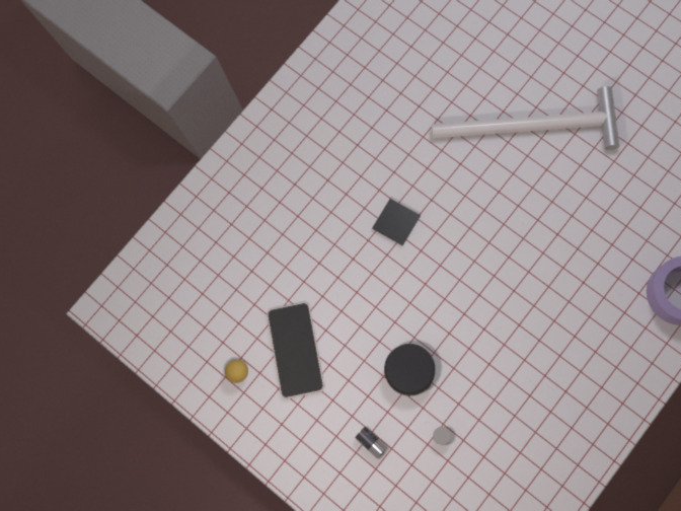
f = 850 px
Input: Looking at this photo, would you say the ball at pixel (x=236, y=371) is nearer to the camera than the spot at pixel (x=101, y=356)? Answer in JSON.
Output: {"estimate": true}
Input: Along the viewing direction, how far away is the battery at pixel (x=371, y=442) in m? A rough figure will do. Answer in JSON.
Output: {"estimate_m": 1.4}
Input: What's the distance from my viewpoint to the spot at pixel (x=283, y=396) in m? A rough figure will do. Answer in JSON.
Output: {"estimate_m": 1.4}
